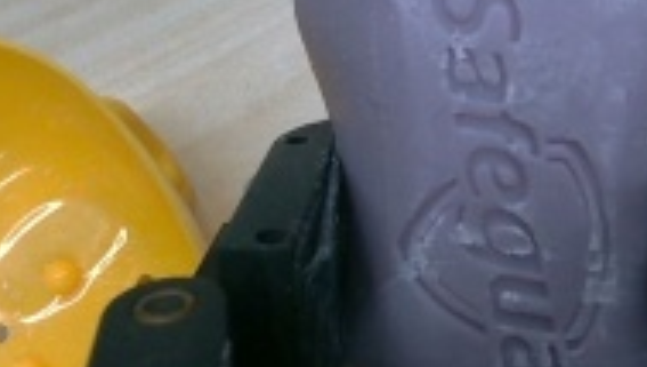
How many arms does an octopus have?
An octopus has eight arms.
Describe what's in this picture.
A black gripper part is up against a purple bar with raised or stamped lettering, with a shiny yellow dish to the left on a light wood-look surface.
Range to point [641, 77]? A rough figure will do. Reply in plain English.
Point [641, 77] lies at roughly 3 inches from the camera.
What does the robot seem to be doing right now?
It seems to be gripping or lining up on a bar of soap, perhaps to move it to the dish.
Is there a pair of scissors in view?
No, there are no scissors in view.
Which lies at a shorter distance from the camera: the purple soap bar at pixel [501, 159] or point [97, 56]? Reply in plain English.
Between the purple soap bar at pixel [501, 159] and point [97, 56], the one that comes first in depth is the purple soap bar at pixel [501, 159].
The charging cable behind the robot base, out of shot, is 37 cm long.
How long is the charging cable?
The charging cable is 37 cm long.
